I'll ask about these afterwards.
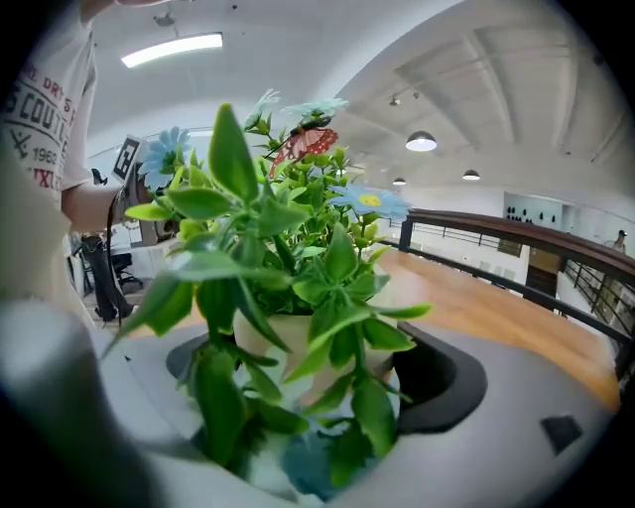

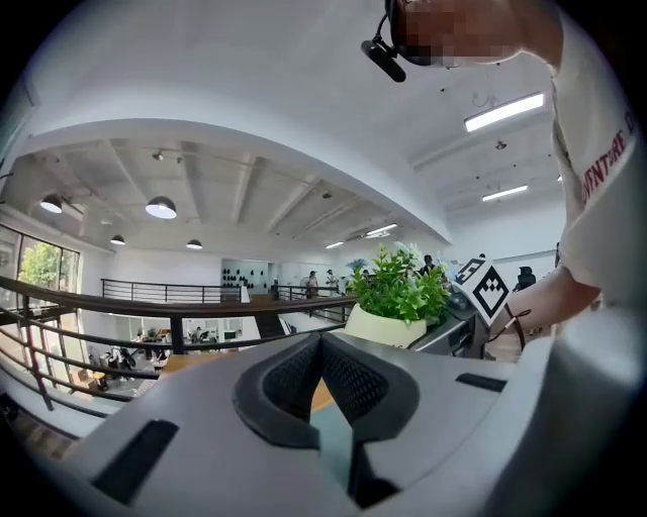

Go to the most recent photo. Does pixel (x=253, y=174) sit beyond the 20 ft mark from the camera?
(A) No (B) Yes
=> A
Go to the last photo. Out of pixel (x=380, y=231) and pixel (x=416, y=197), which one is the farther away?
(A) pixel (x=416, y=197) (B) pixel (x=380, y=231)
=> B
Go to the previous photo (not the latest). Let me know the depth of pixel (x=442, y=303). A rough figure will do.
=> 1 ft
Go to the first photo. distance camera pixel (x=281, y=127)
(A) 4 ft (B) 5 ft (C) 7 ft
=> C
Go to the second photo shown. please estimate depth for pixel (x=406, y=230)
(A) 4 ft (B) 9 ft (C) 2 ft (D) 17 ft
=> D
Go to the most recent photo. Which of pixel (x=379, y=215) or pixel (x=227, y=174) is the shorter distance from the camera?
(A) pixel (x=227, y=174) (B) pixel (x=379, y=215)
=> A
